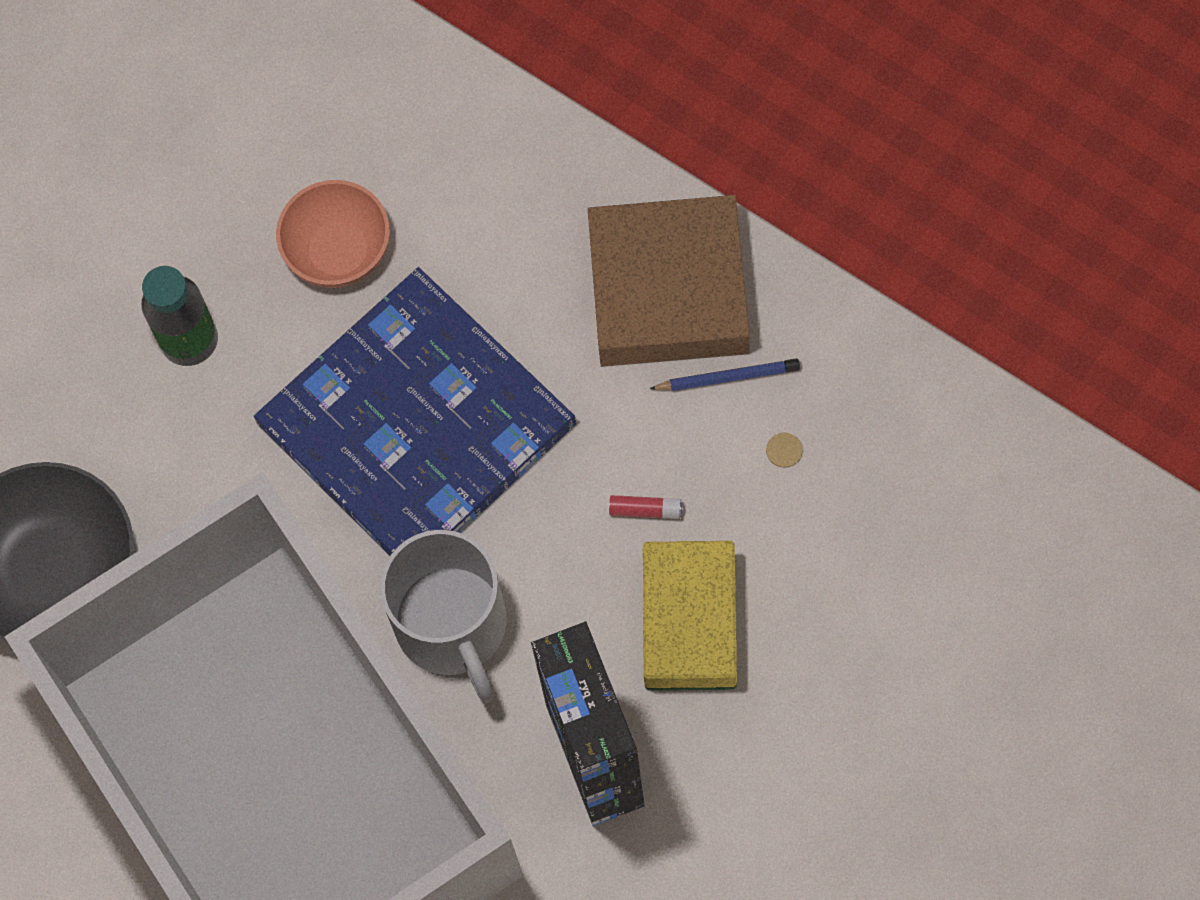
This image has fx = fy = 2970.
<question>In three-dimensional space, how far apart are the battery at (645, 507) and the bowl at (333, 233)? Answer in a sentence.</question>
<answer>A straight line from the battery at (645, 507) to the bowl at (333, 233) would be 31 cm long.</answer>
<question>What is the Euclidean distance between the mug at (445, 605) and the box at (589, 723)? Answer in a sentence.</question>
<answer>distance from the mug at (445, 605) to the box at (589, 723) is roughly 23 cm</answer>
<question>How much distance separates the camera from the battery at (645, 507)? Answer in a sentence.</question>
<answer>The estimated depth of the battery at (645, 507) from the camera is 206 cm.</answer>
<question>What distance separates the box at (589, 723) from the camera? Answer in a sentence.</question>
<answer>The z-distance from the camera to the box at (589, 723) is 186 cm.</answer>
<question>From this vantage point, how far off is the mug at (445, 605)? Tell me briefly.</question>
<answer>The mug at (445, 605) sits 206 cm from the camera.</answer>
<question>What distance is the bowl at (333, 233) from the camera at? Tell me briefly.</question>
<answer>The bowl at (333, 233) sits 215 cm from the camera.</answer>
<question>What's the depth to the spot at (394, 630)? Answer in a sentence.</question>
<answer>Relative to the camera, the spot at (394, 630) sits at a depth of 200 cm.</answer>
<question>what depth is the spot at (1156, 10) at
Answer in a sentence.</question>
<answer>Relative to the camera, the spot at (1156, 10) sits at a depth of 296 cm.</answer>
